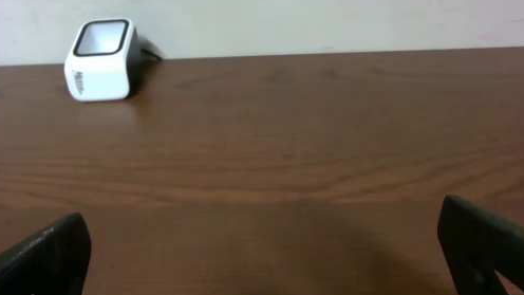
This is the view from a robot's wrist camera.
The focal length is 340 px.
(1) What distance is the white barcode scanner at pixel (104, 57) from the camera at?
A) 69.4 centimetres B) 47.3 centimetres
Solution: B)
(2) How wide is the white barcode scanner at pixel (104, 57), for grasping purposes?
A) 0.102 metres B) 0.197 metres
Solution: A)
